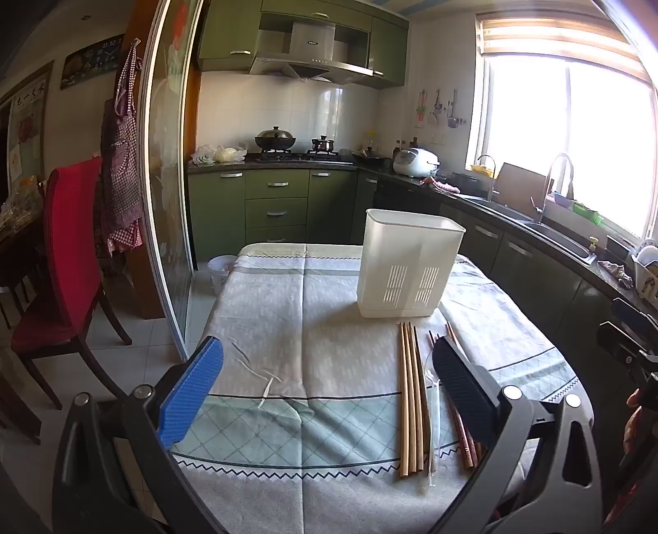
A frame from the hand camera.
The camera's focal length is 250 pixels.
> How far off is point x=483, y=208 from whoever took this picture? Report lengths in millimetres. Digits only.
983
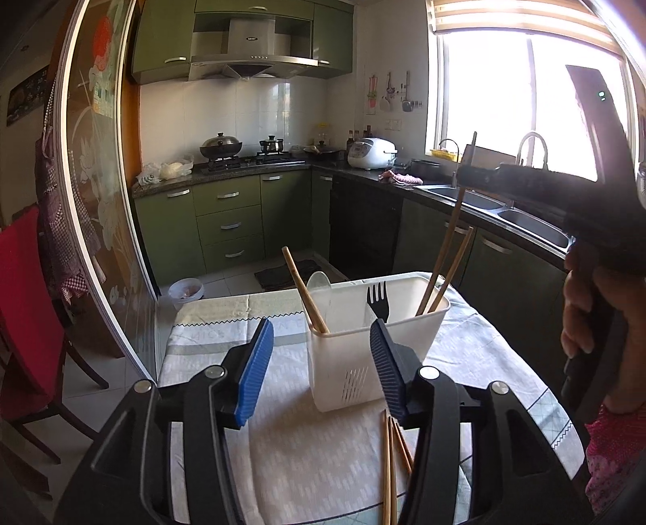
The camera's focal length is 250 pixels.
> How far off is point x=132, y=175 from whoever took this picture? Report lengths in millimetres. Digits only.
1330
